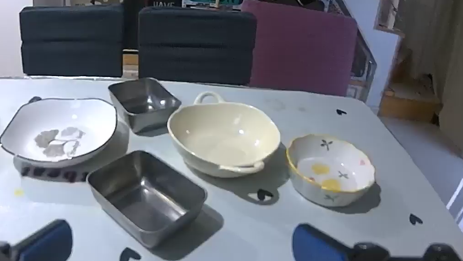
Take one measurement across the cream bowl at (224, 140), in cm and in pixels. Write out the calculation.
True size ≈ 17.3 cm
Opposite edges: (169, 118), (271, 155)
Apparent size = √((271 − 169)² + (155 − 118)²) = 109 px
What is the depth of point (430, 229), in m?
0.431
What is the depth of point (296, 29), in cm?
195.2
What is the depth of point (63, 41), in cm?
110.0
